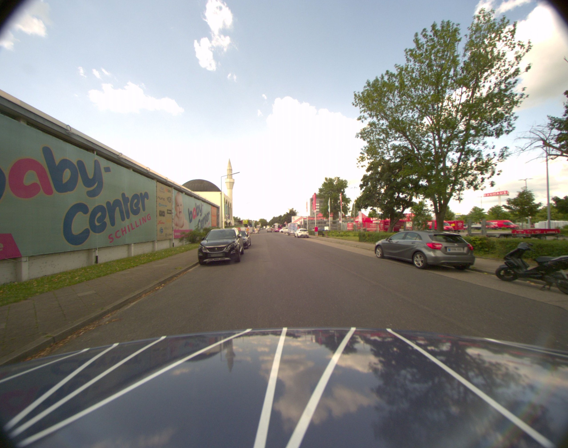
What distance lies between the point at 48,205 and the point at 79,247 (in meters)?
2.80

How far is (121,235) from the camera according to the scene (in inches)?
599

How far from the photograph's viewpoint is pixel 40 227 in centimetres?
970

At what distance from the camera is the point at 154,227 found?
19.9 metres

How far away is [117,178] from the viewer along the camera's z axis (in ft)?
48.9

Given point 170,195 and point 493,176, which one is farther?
point 170,195

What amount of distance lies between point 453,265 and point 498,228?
60458 mm

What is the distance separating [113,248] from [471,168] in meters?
30.1

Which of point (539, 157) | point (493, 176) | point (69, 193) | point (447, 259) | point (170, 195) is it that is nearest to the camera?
point (447, 259)

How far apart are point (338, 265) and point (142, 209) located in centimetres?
1768

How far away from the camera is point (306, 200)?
2760 inches

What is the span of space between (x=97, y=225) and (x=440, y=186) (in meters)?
29.5

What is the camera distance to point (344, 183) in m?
79.5

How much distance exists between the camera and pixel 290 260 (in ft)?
33.4

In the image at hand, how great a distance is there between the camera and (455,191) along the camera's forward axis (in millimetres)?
19565

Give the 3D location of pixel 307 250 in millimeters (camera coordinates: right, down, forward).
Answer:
(1763, 1910, 14726)

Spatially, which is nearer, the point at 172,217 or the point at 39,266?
the point at 39,266

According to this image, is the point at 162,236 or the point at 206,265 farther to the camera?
the point at 162,236

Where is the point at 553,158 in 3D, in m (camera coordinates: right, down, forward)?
(18.69, -4.54, 13.92)

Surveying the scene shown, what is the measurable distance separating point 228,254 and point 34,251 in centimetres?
918

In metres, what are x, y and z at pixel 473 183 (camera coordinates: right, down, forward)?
(16.37, -3.51, 17.32)

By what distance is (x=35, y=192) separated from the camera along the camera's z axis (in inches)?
377

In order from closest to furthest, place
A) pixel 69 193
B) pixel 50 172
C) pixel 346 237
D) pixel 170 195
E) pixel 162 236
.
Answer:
pixel 50 172
pixel 69 193
pixel 162 236
pixel 170 195
pixel 346 237
